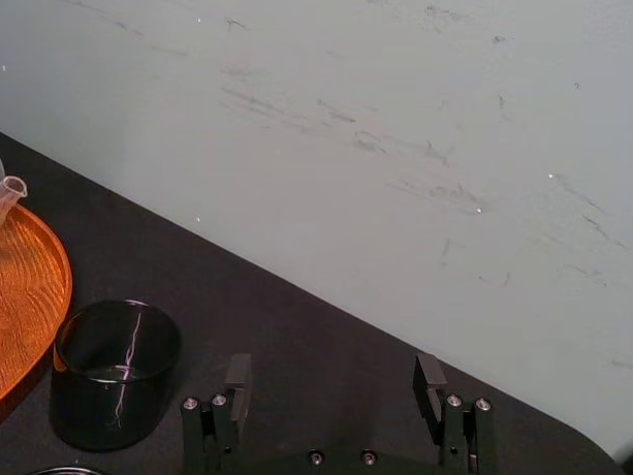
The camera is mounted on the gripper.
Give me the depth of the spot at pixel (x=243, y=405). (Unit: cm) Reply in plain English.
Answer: The z-distance from the camera to the spot at pixel (x=243, y=405) is 15.2 centimeters.
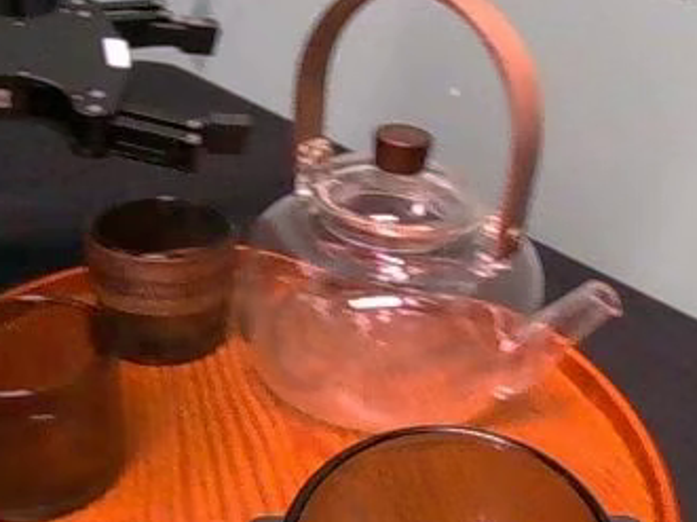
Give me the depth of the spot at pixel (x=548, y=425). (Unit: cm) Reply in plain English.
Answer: The z-distance from the camera to the spot at pixel (x=548, y=425) is 38.6 centimeters.
